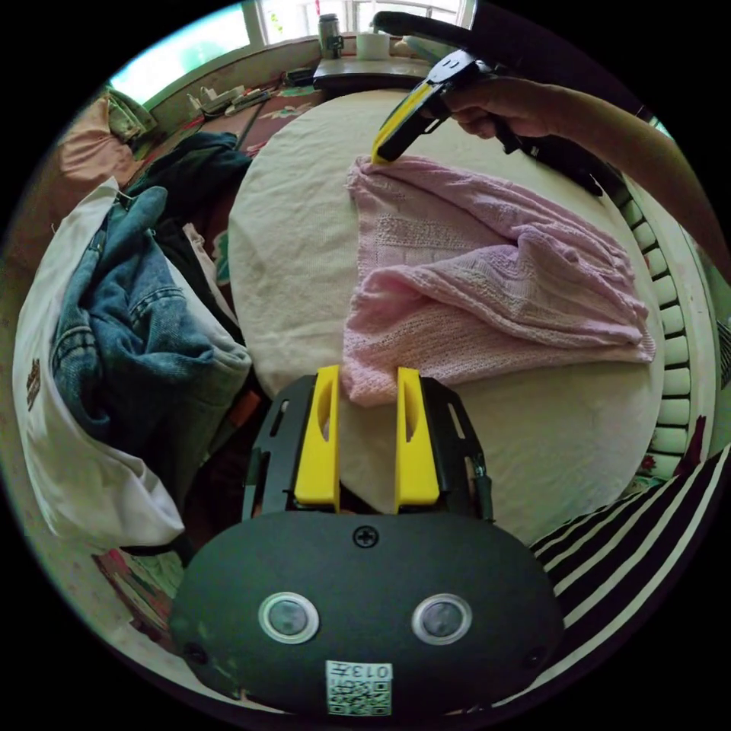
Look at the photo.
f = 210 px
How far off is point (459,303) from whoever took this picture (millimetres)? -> About 169 mm
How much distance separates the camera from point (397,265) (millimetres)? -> About 191 mm
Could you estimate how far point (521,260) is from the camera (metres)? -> About 0.163 m
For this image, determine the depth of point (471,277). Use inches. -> About 6.5 in
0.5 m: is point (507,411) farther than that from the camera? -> No
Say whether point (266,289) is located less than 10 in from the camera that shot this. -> Yes
